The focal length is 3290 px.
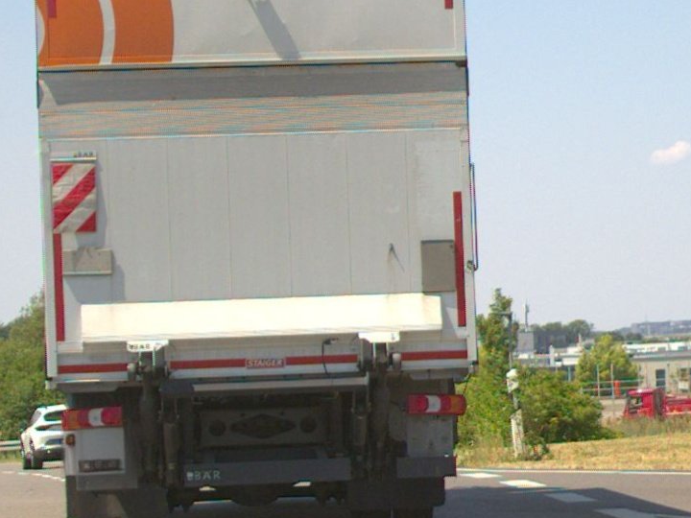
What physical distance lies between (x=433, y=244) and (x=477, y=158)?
1.83 feet

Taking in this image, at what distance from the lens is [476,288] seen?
18.9 meters

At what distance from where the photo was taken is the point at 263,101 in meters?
18.9

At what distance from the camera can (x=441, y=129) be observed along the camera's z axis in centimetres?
1896

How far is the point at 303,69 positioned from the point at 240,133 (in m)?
0.52

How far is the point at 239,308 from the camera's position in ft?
61.9

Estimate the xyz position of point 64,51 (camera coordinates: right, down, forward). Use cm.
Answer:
(-159, -117, 1879)

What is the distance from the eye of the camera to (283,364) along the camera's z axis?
18934 mm

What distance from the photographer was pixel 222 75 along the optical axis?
18893 mm

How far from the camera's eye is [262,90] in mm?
18957

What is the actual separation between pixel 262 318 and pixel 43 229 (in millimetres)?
1349

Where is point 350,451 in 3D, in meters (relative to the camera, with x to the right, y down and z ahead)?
(0.03, 1.12, 19.35)

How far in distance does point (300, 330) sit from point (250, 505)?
3.30 m

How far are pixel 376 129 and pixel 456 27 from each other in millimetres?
757

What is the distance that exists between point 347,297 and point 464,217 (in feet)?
2.66

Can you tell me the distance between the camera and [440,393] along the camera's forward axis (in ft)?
66.0

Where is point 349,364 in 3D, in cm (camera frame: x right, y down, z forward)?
(3, 60, 1902)

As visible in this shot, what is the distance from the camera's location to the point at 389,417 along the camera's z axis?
19.0 meters
